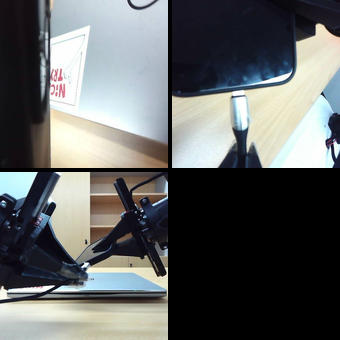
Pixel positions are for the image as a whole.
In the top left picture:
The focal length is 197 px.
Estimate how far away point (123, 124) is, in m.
0.156
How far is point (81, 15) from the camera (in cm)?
21.6
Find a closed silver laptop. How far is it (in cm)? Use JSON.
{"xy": [131, 64], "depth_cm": 15.2}
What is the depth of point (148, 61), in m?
0.140
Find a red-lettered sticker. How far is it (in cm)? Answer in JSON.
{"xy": [66, 74], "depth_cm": 23.4}
